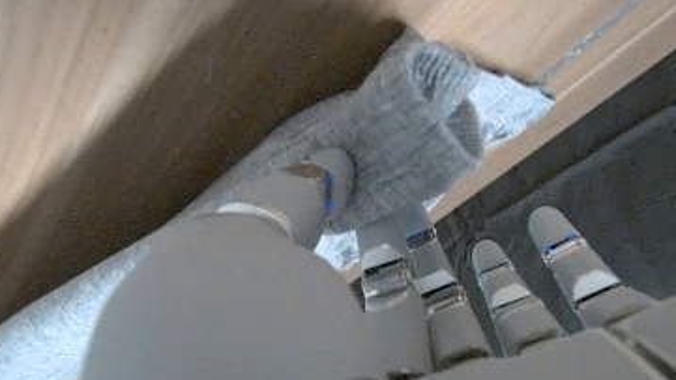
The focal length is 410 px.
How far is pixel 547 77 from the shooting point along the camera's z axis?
414 millimetres

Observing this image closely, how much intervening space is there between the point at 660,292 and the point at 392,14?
1.808ft

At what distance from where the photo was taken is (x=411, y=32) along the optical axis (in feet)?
0.768

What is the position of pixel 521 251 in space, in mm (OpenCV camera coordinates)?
(290, 92, 641)

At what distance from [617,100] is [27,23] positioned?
67.1 centimetres

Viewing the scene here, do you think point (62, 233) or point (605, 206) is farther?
point (605, 206)

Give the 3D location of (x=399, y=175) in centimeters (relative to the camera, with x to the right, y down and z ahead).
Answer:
(2.1, -0.4, 14.2)

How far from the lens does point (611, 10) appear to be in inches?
14.03

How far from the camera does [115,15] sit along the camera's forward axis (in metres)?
0.152

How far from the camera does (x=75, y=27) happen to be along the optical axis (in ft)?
0.484

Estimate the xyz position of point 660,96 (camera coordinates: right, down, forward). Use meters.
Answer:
(0.430, -0.110, 0.569)

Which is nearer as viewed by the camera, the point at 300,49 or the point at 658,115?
the point at 300,49

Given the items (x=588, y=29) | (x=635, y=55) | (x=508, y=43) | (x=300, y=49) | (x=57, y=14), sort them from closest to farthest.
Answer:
(x=57, y=14) → (x=300, y=49) → (x=508, y=43) → (x=588, y=29) → (x=635, y=55)

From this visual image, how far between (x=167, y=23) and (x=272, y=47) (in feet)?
0.159

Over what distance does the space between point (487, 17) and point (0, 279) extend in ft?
1.048

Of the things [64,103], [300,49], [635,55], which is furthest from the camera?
[635,55]

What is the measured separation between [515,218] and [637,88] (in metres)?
0.220

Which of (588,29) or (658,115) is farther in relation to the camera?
(658,115)

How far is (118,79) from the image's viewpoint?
0.172 m

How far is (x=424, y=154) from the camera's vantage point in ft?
0.452

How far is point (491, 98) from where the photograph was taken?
351mm

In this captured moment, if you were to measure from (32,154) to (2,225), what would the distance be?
0.168 ft

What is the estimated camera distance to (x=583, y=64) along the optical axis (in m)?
0.434
